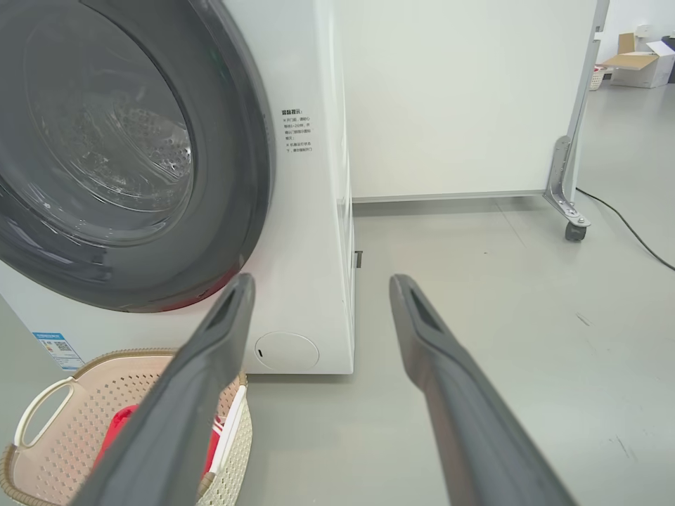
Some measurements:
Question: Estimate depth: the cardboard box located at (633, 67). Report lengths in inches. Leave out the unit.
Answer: 91.7

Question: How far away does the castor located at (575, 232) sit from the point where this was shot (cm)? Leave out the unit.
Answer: 90.9

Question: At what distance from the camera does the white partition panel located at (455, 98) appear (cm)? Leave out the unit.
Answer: 89.6

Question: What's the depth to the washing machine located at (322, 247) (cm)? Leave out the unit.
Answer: 43.8

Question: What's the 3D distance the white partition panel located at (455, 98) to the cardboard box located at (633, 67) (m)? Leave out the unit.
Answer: 2.332

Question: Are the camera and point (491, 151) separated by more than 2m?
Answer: No.

